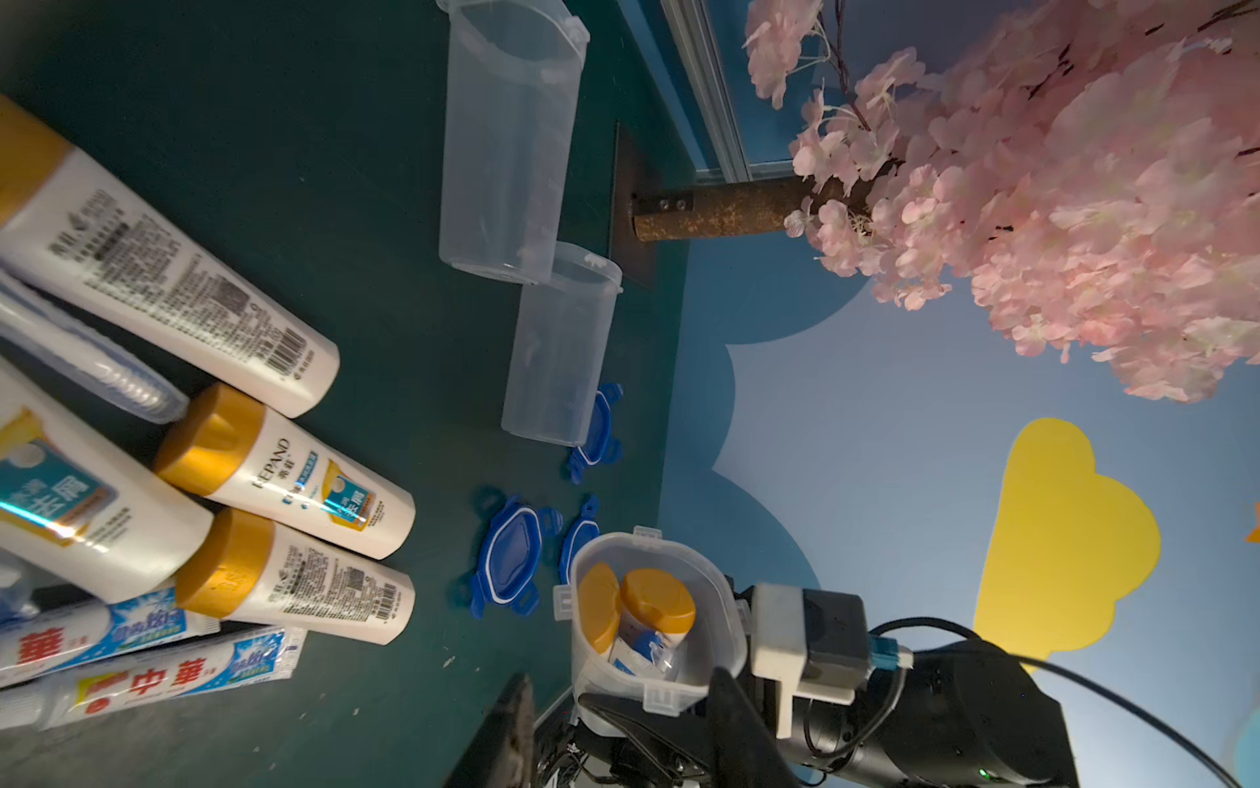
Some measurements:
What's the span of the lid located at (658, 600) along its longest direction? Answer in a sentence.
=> It's 1.5 inches long.
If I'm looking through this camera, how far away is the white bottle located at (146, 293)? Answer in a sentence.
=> The white bottle located at (146, 293) sits about 5.9 inches away.
